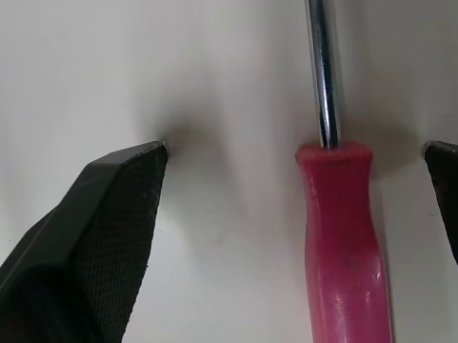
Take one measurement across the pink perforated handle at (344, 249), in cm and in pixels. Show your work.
Actual size ≈ 1.8 cm
Edge pixels: (306, 253), (379, 246)
Apparent size = sqrt((379 - 306)^2 + (253 - 246)^2) = 73 px
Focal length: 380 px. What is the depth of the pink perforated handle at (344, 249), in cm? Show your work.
Depth = focal length * actual size / apparent size = 380 * 1.8 / 73 = 9.4 cm
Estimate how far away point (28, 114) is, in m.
0.099
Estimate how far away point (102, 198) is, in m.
0.064
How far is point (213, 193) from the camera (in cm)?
10.0
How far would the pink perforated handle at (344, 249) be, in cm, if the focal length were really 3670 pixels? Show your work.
Depth = focal length * actual size / apparent size = 3670 * 1.8 / 73 = 90.5 cm
